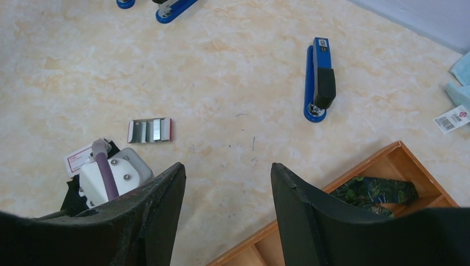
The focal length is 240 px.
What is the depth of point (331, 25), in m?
0.47
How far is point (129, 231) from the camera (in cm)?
6.9
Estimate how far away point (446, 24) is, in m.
0.45
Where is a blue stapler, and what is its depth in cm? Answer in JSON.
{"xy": [320, 84], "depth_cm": 36.1}
